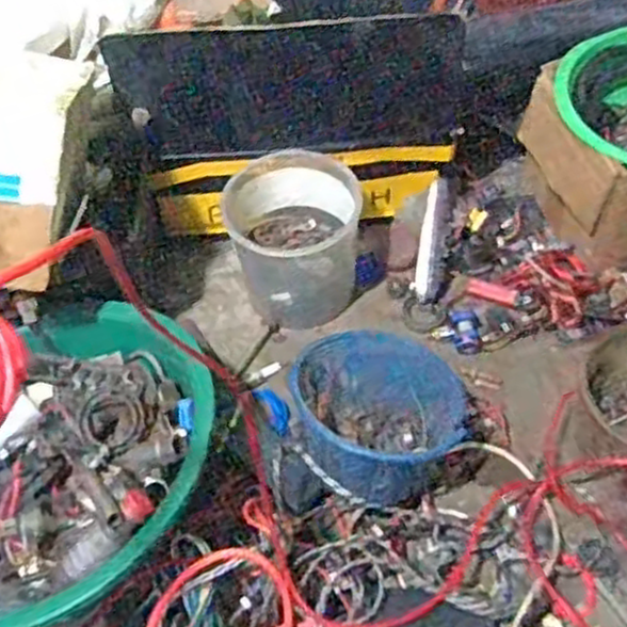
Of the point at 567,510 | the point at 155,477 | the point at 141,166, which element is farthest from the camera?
the point at 141,166

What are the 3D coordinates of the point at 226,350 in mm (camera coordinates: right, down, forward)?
(-113, 45, 1037)

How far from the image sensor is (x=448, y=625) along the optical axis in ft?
2.504

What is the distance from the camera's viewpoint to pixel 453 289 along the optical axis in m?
1.008

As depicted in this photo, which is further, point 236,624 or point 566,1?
point 566,1

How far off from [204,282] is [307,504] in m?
0.326

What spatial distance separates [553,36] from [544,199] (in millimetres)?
218

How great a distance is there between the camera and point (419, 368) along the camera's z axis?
2.952 ft

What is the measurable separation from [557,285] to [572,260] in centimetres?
4.2

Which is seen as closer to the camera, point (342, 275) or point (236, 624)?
point (236, 624)

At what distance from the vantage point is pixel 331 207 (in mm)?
1005

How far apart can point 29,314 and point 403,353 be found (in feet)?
1.368

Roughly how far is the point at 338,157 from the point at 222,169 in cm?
14.7

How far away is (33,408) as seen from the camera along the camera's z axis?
85.6cm

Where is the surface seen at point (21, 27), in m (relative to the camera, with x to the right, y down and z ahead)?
(-0.378, -0.370, 0.984)

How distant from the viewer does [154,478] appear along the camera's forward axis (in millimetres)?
750

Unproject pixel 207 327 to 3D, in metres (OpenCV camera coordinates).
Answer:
(-0.138, 0.017, 1.035)

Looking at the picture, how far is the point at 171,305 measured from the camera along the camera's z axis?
3.355ft

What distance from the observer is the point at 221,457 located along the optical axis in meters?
0.791

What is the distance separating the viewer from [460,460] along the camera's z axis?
0.882 m

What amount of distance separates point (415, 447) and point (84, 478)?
344mm

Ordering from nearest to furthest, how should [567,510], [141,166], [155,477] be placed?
[155,477]
[567,510]
[141,166]
